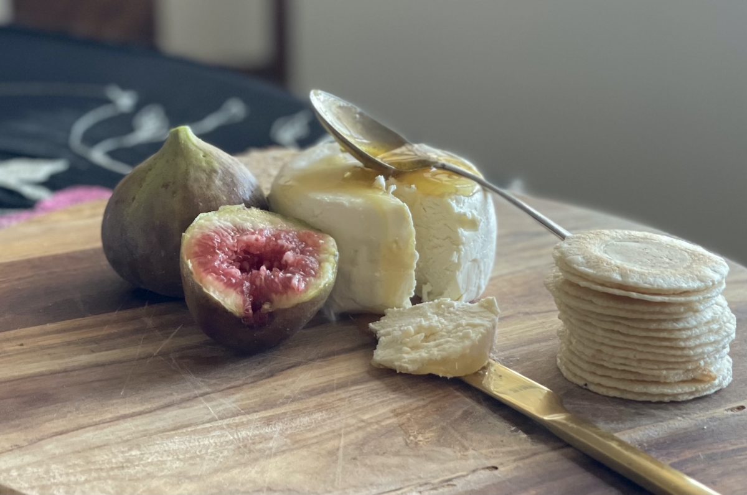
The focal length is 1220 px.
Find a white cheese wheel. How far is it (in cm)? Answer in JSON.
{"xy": [392, 227], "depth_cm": 39.5}
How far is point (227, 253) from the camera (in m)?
0.38
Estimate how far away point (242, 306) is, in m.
0.37
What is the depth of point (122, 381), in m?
0.36
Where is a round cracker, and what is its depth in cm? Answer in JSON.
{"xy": [641, 261], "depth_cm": 36.0}
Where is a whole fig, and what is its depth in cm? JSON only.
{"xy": [169, 208], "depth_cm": 39.5}
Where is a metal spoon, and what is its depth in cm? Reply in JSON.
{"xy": [385, 141], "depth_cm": 44.1}
